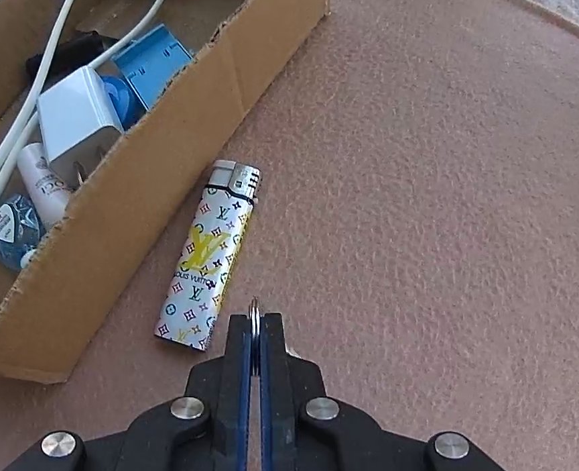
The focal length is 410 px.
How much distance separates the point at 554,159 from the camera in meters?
0.178

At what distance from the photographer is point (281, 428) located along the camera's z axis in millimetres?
77

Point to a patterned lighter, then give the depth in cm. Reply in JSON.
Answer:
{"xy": [209, 253], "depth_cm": 16.3}

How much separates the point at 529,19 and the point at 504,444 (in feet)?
0.821

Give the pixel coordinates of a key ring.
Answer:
[254, 308]

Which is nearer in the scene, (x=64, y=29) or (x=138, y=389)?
(x=138, y=389)

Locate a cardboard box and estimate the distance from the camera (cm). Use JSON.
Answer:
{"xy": [185, 102], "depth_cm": 13.9}

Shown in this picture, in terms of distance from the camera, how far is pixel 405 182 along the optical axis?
0.588 feet

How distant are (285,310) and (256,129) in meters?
0.088

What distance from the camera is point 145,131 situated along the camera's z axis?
12.5cm

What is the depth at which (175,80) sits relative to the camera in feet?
0.412

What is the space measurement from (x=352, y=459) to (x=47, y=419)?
15.1 cm

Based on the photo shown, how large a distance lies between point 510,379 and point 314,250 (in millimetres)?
100

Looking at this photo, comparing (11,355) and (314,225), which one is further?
(314,225)

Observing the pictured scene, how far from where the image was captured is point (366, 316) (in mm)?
160

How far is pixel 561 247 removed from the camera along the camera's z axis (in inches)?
6.39

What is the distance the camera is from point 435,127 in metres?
0.189

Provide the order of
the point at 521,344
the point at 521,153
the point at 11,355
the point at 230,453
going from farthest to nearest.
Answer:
the point at 521,153 > the point at 521,344 > the point at 11,355 > the point at 230,453

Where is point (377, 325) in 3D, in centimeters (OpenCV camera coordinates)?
(3.5, 3.5, 15.8)

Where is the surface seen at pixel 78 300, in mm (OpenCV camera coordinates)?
(-76, 24, 136)
